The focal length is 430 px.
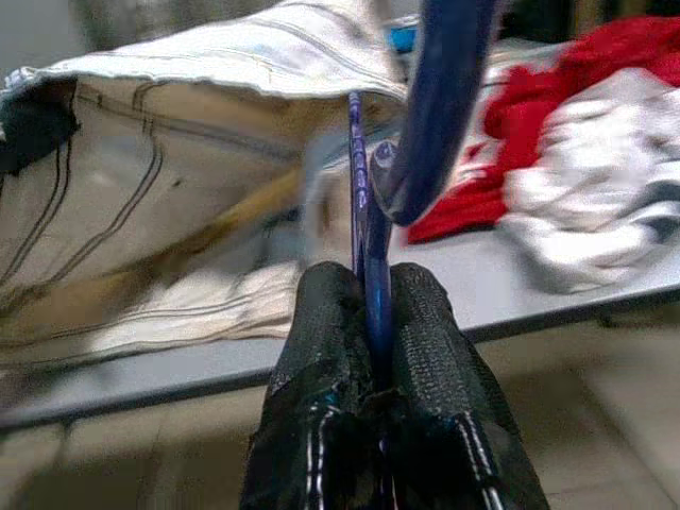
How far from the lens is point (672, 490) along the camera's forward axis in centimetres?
81.0

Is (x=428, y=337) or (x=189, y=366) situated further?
(x=189, y=366)

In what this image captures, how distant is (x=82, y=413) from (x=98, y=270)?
0.313ft

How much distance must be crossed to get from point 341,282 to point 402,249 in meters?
0.300

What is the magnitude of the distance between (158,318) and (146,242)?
8.4 centimetres

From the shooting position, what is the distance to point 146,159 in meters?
0.256

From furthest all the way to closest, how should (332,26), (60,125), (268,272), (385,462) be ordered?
(268,272), (332,26), (60,125), (385,462)

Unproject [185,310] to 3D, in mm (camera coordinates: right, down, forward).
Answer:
(-127, 48, 350)

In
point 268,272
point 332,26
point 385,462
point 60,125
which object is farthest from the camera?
point 268,272

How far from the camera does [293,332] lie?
0.070 meters

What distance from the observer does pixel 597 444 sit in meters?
0.880

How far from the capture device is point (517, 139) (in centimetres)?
40.4

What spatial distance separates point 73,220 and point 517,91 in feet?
1.414

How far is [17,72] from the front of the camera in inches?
7.93

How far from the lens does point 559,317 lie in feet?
0.884

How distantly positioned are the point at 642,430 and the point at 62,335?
105.5 centimetres

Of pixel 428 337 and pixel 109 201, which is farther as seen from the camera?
pixel 109 201

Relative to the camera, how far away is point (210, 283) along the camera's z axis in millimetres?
368

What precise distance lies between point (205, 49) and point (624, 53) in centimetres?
41.5

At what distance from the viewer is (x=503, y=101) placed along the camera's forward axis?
0.464 metres

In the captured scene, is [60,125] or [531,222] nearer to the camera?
[60,125]

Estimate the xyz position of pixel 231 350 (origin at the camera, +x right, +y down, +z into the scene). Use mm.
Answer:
(-77, 70, 304)

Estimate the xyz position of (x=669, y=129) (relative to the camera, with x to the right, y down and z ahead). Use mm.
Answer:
(285, -107, 367)
